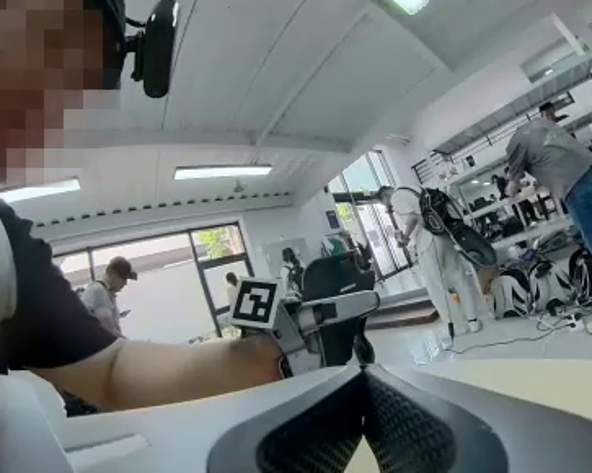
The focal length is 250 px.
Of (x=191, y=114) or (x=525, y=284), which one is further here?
(x=191, y=114)

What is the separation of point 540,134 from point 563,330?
4.238 feet

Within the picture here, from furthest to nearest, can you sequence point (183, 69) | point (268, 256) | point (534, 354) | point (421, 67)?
point (268, 256) > point (421, 67) > point (183, 69) > point (534, 354)

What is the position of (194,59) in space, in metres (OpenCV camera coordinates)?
(-0.869, -1.383, 1.760)

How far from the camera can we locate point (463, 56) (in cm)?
206.3

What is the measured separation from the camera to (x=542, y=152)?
0.949 m

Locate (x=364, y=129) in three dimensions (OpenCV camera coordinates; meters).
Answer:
(0.972, -1.635, 3.465)

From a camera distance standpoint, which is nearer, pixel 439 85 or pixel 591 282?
pixel 591 282

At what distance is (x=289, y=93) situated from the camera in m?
2.442

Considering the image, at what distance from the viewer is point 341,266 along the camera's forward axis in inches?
43.29

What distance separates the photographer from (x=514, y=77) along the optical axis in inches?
181.88

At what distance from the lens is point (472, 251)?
1664mm

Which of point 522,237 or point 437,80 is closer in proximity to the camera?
point 522,237

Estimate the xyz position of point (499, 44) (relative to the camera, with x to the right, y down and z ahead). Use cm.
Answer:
(206.0, -220.8, 170.5)

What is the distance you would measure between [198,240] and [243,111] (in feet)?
8.435

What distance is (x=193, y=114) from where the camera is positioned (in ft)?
7.742

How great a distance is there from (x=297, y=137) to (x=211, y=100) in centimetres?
128.5

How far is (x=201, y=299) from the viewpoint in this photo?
13.680 ft

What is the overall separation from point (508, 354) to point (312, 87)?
2962mm

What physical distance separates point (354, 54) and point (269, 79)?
0.845 m

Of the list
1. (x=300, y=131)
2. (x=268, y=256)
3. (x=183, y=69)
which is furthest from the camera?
(x=268, y=256)

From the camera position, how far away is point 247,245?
4557 millimetres

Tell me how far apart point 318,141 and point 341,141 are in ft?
1.545
